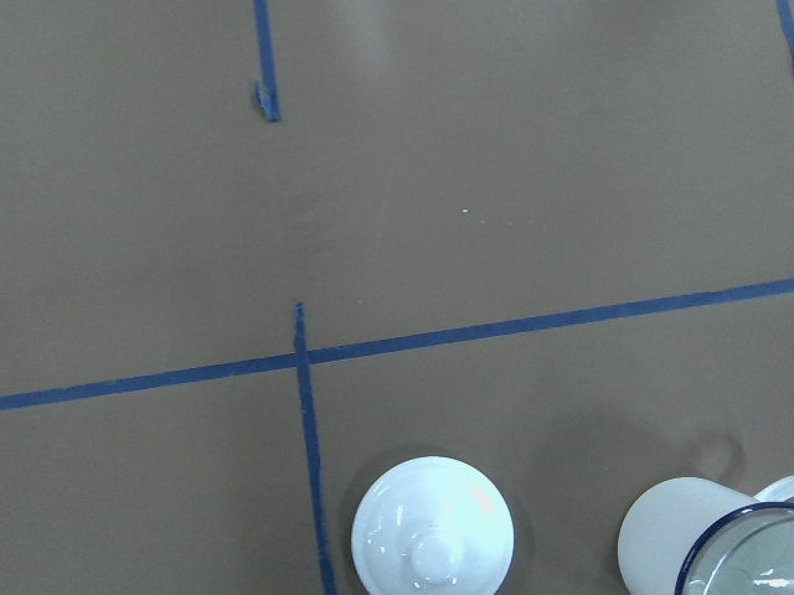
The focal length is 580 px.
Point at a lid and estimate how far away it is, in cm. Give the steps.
Position in the image: (431, 526)
Endpoints: (354, 526), (511, 526)
Apparent span = 511 - 354 = 157 px
Real span ≈ 10.6 cm
Distance from the camera = focal length · real span / apparent span = 580 · 10.6 / 157 = 39.2 cm
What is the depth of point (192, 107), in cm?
41.9
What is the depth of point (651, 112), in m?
0.42
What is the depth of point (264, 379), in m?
0.40
